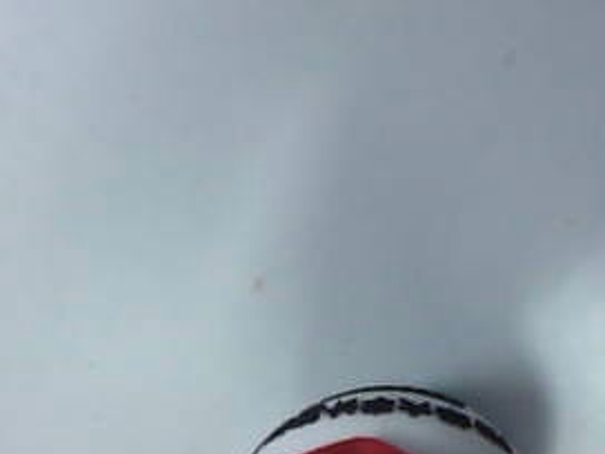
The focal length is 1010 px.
far object the surface at (234, 234) vs the surface at (332, 446):
the surface at (234, 234)
the surface at (479, 252) distance from lens:
0.180 meters
the surface at (370, 101) depth estimate:
0.179 meters
estimated depth of the surface at (134, 116):
0.191 meters
